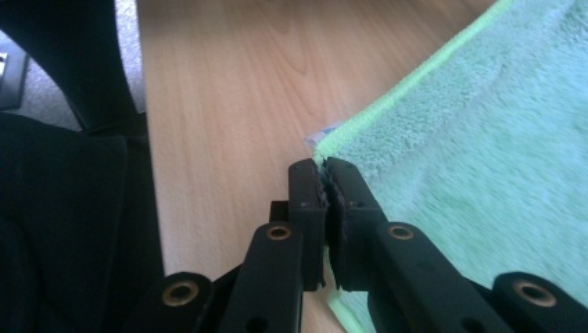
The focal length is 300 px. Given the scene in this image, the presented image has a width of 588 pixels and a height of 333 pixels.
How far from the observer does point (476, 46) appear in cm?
16.4

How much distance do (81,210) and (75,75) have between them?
0.207 m

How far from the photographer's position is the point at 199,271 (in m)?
0.142

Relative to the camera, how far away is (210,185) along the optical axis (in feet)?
0.528

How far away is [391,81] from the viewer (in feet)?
0.633

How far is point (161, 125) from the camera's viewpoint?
178 millimetres

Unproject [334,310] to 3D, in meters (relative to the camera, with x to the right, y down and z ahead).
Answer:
(0.017, 0.058, 0.120)

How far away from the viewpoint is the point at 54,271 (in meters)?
0.152

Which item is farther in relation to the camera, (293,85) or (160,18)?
(160,18)

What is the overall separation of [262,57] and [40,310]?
184 millimetres

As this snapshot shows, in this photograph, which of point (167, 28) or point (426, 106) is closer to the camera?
point (426, 106)

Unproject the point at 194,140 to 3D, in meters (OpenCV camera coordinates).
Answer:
(-0.057, -0.015, 0.174)

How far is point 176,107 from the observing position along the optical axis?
0.184 meters

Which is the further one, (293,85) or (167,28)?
(167,28)

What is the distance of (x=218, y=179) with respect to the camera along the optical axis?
163 mm

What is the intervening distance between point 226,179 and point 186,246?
0.039 m

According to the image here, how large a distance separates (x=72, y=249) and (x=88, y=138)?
0.081 metres
